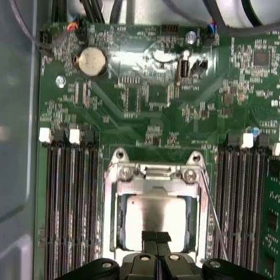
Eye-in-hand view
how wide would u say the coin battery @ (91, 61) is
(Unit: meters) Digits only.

0.021

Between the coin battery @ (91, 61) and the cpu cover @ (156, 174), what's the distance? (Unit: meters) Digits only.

0.093

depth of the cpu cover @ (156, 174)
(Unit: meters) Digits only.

0.164

